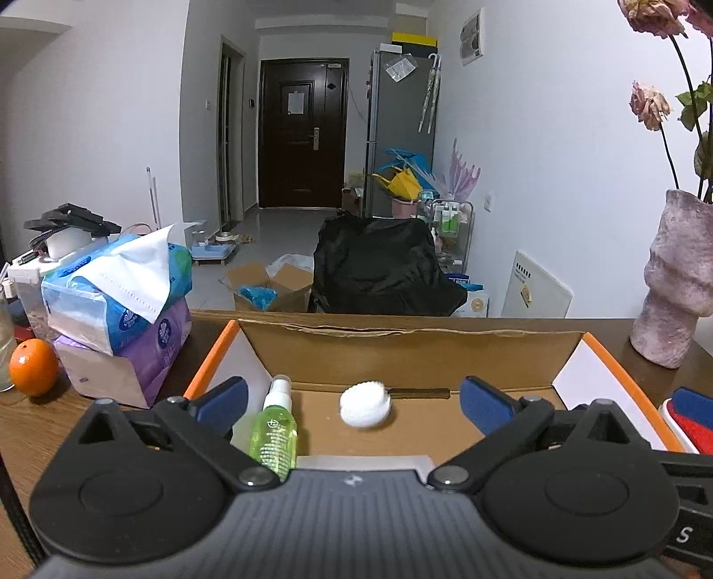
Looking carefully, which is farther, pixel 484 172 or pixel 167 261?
pixel 484 172

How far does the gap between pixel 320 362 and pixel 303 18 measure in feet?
15.145

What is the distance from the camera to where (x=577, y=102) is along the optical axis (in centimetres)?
78.6

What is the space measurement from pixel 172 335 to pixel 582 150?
117.8cm

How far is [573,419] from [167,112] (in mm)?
2728

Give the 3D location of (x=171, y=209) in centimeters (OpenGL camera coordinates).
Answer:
(-142.0, 67.5, -224.3)

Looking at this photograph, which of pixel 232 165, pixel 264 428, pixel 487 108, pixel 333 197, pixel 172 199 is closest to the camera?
pixel 264 428

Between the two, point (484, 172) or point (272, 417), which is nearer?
point (272, 417)

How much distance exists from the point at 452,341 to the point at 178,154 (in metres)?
2.527

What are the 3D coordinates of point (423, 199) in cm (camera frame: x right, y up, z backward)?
(43.4, 61.8, -202.7)

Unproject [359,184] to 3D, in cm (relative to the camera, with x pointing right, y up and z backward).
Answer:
(5.4, 144.4, -410.0)

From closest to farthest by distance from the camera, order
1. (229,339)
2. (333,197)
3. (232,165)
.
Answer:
(229,339) → (232,165) → (333,197)

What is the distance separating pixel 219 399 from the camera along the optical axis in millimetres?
109

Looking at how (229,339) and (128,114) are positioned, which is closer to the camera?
(229,339)

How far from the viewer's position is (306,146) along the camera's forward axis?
13.488ft

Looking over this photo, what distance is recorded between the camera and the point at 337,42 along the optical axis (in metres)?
3.424

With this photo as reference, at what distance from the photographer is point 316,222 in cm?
374.8

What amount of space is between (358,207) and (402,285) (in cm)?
257.9

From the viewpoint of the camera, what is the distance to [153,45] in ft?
5.317

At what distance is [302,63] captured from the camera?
11.723ft

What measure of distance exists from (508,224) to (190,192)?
2336mm

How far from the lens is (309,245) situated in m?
3.027

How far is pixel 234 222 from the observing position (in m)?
3.574
